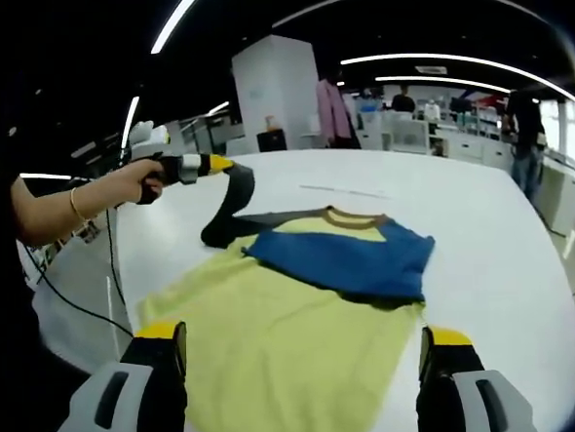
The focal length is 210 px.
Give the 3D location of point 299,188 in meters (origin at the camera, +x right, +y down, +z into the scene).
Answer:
(0.037, -0.084, 0.631)

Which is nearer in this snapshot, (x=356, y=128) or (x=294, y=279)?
(x=294, y=279)

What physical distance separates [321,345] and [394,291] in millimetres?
101

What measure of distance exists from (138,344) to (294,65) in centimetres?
367.2

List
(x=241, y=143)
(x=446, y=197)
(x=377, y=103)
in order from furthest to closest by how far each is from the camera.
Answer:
1. (x=377, y=103)
2. (x=241, y=143)
3. (x=446, y=197)

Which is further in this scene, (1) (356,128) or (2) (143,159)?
(1) (356,128)

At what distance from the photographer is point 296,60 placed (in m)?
2.733

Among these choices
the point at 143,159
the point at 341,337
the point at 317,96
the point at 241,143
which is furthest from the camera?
the point at 241,143

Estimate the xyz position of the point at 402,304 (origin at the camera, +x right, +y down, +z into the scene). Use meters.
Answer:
(0.129, 0.099, 0.192)

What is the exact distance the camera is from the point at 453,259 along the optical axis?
0.235 m

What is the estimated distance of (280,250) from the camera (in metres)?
0.338

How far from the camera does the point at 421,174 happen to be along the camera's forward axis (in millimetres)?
584

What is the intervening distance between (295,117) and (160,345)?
3266 millimetres

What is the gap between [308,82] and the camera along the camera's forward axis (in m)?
2.979

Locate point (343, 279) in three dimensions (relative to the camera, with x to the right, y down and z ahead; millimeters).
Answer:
(72, 82, 251)

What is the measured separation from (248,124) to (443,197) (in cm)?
338.5

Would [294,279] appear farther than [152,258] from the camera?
No

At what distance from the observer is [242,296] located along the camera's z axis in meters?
0.269

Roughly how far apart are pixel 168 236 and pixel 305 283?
446mm

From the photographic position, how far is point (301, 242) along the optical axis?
0.349 m

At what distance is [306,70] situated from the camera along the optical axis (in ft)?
9.546

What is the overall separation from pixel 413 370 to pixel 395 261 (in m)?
0.154

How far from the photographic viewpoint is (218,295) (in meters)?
0.277
